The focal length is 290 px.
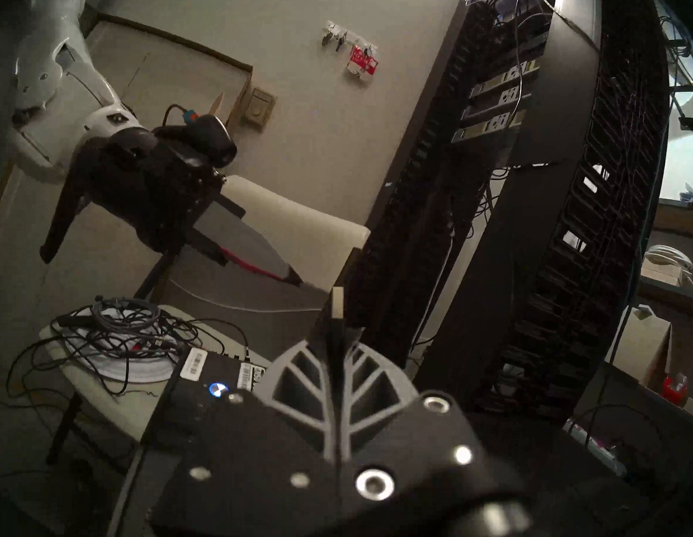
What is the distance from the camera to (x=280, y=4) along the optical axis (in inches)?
33.90

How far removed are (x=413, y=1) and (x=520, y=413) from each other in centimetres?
142.8

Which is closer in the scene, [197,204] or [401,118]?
[197,204]

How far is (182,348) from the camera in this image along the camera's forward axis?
56.9 cm

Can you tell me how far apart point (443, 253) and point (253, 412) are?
1131 mm

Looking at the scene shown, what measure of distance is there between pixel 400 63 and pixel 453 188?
531 millimetres

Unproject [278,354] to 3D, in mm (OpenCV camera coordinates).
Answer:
(-282, 359, 1172)

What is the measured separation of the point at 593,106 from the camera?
0.36 metres

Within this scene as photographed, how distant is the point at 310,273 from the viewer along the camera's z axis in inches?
29.68

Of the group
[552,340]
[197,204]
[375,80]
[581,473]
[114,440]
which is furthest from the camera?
[375,80]

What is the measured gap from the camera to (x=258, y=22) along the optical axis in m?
0.86

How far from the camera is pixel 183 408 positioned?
0.641ft

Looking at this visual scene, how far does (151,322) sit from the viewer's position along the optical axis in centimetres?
55.9

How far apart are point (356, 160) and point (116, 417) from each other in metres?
1.04

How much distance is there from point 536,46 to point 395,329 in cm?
102.2

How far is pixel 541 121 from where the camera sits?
0.45 metres

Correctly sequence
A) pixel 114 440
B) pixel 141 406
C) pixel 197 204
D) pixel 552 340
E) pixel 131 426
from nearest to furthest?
1. pixel 197 204
2. pixel 131 426
3. pixel 141 406
4. pixel 552 340
5. pixel 114 440

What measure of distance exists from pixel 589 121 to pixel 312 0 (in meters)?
1.04

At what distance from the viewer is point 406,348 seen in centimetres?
116.9

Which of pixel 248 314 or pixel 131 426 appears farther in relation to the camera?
pixel 248 314

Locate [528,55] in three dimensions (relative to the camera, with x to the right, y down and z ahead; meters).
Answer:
(0.522, -0.601, 0.687)

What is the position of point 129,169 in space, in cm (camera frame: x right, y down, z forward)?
(-14.7, -6.7, 17.1)

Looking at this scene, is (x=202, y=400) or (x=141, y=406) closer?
(x=202, y=400)
